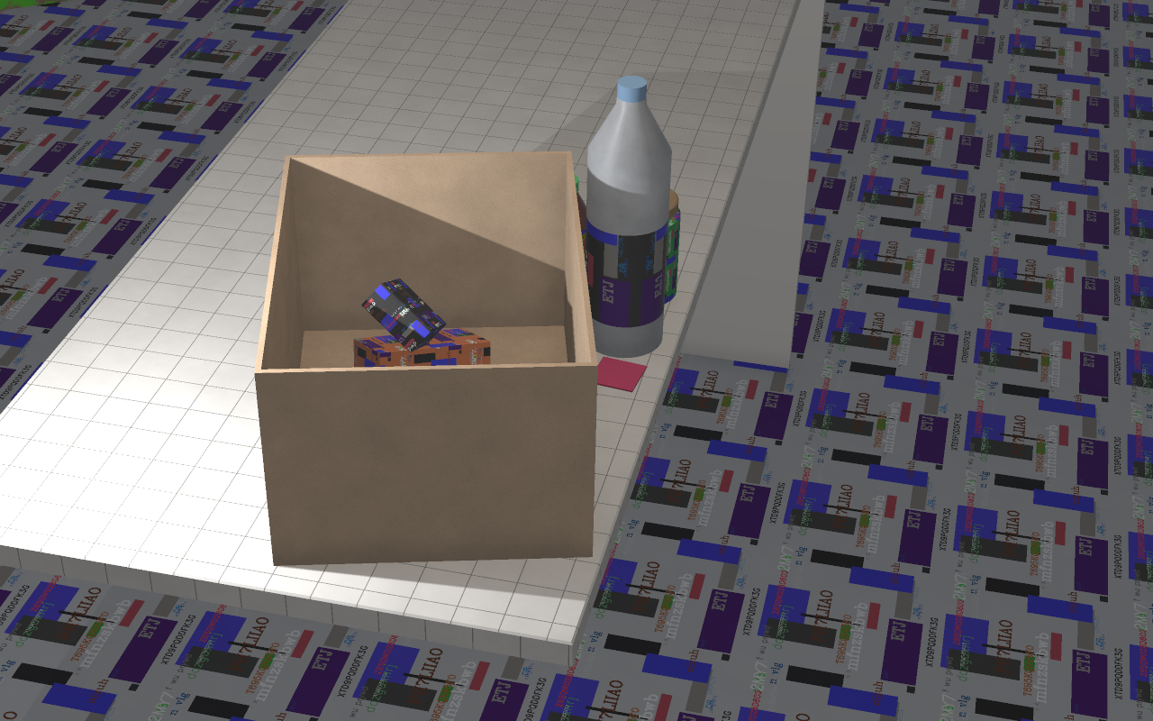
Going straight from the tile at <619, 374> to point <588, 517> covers 0.31m.
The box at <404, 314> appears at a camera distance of 1.80m.
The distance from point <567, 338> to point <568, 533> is 0.34m.
